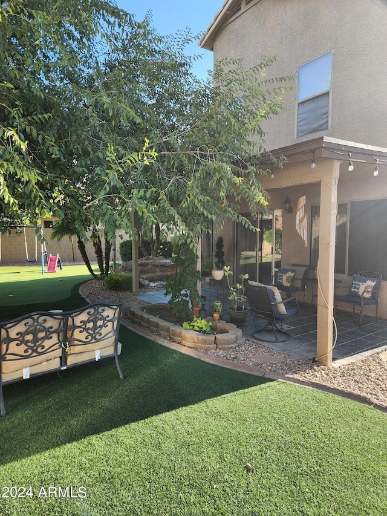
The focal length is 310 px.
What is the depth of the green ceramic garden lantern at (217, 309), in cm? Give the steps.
Edge pixels: (219, 301), (219, 316)
Actual span: about 29.2 cm
Span in pixels = 316 - 301 = 15 px
Depth = focal length * actual span / span in pixels = 310 * 29.2 / 15 = 603.5 cm
